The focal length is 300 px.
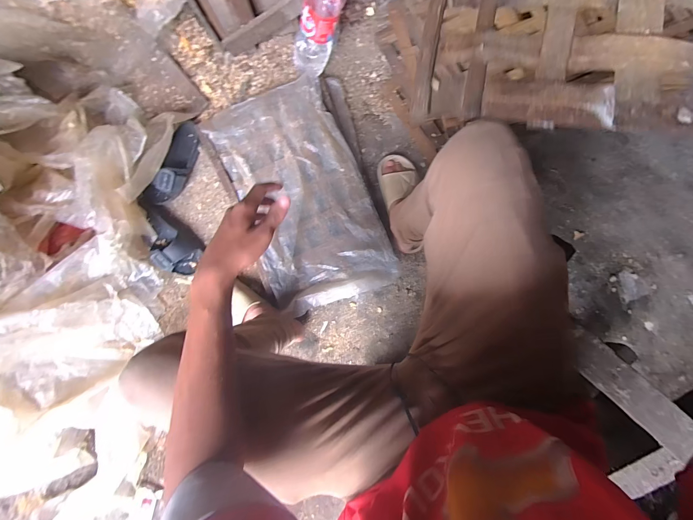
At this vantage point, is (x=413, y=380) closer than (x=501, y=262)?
No

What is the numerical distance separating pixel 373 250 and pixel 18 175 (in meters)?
0.873

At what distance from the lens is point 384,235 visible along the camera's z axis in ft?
2.587

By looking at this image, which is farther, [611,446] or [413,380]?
[611,446]

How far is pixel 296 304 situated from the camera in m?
0.802

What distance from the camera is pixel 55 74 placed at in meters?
0.852

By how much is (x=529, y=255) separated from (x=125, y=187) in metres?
0.884

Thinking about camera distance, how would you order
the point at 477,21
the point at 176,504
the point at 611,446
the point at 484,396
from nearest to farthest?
the point at 176,504 → the point at 477,21 → the point at 484,396 → the point at 611,446

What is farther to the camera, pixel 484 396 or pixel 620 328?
pixel 620 328

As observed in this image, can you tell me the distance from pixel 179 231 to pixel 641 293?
132.3 centimetres

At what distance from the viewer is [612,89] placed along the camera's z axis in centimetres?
27.5

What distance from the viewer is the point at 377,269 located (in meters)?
0.804

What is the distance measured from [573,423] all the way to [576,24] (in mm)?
421

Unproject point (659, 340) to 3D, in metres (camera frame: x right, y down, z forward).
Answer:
(0.881, 0.226, 0.847)

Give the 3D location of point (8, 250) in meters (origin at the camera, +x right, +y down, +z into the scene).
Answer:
(-0.760, -0.021, 0.676)

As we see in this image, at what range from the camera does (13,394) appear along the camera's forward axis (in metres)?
0.763

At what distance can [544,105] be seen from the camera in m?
0.281

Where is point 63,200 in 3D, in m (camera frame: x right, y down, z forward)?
(-0.677, -0.142, 0.720)

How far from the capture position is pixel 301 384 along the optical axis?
1.345ft

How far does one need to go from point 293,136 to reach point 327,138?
9.0 centimetres

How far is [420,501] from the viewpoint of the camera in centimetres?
30.7

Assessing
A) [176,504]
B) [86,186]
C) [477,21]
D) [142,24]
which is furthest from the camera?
[142,24]

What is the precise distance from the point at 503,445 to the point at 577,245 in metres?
0.808
